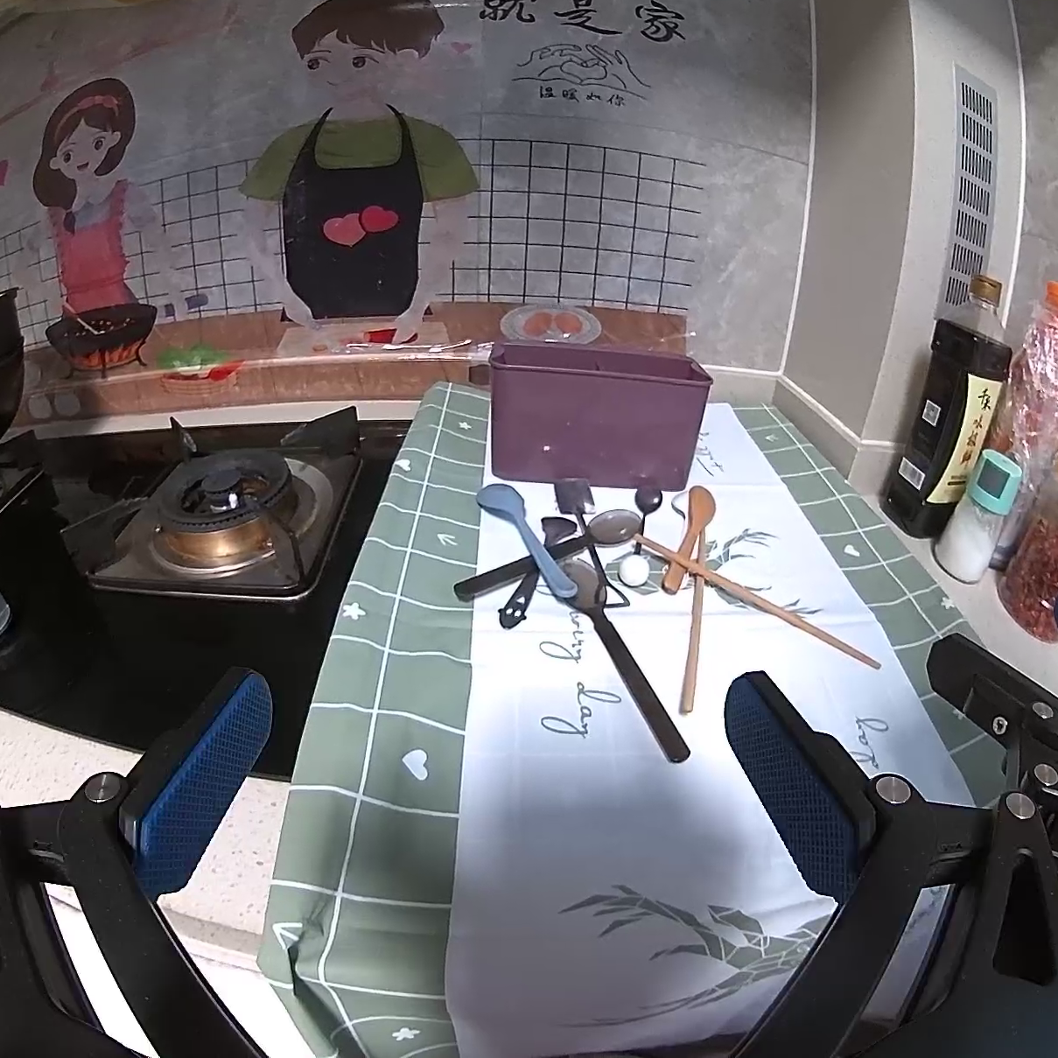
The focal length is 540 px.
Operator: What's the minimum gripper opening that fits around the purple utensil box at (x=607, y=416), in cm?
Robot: I'd put it at 17.9 centimeters.
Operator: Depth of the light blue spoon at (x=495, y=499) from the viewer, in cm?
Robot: 44.0 centimeters or so.
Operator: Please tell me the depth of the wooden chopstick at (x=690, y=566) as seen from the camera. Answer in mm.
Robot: That's 364 millimeters.
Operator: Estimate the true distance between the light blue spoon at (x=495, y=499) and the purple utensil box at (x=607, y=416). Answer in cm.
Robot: I get 11.6 centimeters.
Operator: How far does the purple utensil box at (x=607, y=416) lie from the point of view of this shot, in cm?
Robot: The purple utensil box at (x=607, y=416) sits about 43.7 centimeters away.
